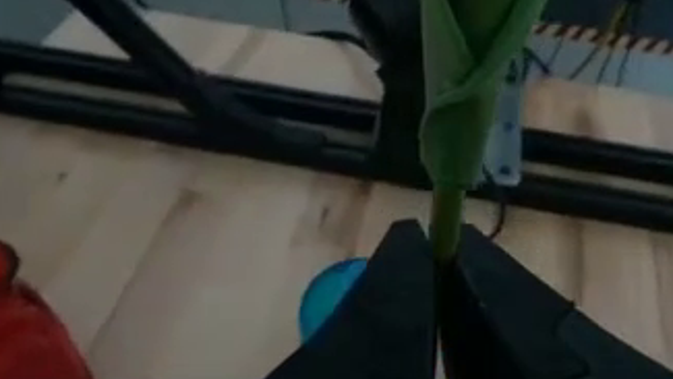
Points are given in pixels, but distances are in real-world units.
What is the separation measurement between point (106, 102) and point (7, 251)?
249mm

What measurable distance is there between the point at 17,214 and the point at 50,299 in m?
0.082

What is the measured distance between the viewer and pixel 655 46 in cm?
219.6

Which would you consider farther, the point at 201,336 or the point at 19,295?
the point at 201,336

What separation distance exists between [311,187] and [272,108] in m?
0.084

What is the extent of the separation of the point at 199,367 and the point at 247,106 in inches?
8.00

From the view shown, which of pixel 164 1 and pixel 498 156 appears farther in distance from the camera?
pixel 164 1

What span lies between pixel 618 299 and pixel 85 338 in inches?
13.23

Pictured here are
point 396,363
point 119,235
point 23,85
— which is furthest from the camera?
point 23,85

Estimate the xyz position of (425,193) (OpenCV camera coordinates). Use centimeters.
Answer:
(6.7, 0.3, 50.5)

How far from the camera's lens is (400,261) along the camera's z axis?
88 millimetres

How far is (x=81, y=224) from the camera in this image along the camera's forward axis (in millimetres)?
473

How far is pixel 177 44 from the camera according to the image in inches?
24.63

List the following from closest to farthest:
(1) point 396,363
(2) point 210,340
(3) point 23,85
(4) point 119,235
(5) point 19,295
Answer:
(1) point 396,363 < (5) point 19,295 < (2) point 210,340 < (4) point 119,235 < (3) point 23,85

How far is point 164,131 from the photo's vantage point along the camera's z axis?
0.530 metres

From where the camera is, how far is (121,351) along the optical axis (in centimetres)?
40.6

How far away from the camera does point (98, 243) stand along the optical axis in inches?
18.17

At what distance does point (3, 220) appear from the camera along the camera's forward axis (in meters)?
0.472

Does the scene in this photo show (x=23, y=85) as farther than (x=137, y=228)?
Yes

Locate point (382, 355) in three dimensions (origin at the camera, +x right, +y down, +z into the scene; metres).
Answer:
(0.004, 0.016, 0.065)

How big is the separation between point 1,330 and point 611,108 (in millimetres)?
496

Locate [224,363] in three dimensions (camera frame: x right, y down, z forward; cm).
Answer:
(-6.4, 10.0, 40.2)

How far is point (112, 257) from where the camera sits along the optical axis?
454 mm
